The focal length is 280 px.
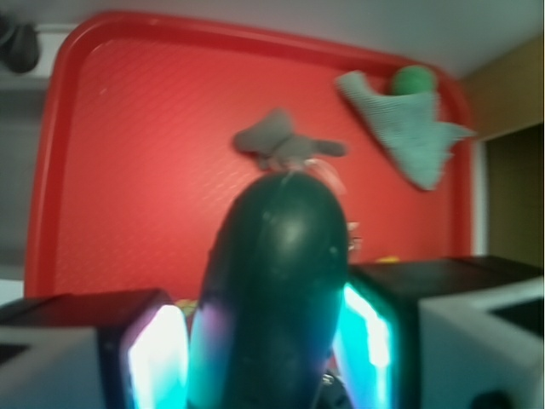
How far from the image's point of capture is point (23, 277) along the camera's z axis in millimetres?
223

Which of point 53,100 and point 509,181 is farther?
point 509,181

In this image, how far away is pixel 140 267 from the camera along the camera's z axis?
237mm

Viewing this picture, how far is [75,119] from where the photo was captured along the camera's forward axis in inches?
9.16

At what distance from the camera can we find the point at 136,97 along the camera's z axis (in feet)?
0.797

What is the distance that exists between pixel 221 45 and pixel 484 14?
243 millimetres

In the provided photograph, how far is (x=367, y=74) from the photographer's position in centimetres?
28.6

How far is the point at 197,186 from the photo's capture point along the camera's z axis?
0.814ft

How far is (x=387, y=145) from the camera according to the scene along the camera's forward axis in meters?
0.278

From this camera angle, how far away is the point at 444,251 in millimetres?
290

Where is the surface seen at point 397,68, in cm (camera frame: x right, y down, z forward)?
(14.5, -14.7, 28.5)

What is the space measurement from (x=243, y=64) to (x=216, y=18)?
4.8 cm

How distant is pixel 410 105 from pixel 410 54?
70mm

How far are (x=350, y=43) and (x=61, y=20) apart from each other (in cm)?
27.9

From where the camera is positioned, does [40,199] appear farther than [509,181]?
No

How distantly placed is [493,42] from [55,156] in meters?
0.423

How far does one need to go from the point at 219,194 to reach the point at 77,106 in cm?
14.4

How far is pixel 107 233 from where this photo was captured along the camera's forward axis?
23.4cm

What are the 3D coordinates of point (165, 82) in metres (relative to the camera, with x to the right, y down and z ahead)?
(-0.084, -0.114, 0.248)

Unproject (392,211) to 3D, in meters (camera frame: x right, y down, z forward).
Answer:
(0.135, 0.003, 0.280)
